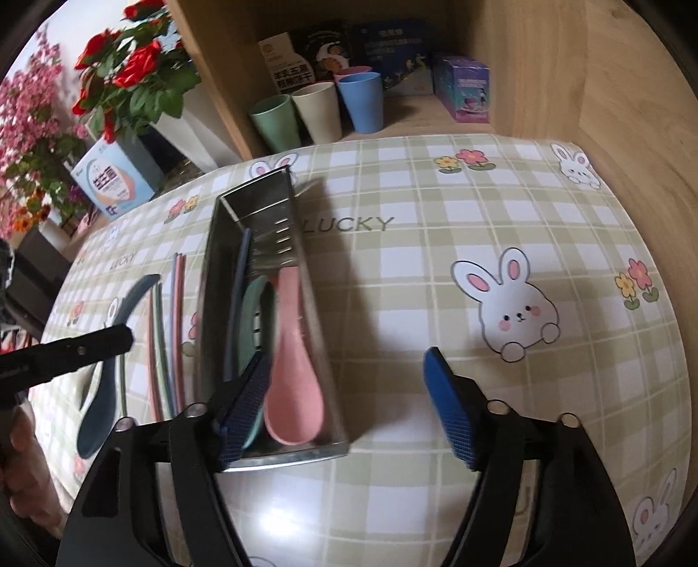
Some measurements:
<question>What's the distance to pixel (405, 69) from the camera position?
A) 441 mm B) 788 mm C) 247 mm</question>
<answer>A</answer>
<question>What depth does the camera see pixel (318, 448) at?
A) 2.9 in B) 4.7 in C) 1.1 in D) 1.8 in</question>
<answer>B</answer>
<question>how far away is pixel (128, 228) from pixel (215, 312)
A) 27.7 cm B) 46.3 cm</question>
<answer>B</answer>
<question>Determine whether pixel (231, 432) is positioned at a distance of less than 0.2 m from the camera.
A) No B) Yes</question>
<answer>B</answer>
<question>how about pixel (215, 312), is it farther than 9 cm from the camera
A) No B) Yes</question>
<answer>B</answer>
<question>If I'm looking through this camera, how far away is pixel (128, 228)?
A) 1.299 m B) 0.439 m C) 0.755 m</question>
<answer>B</answer>
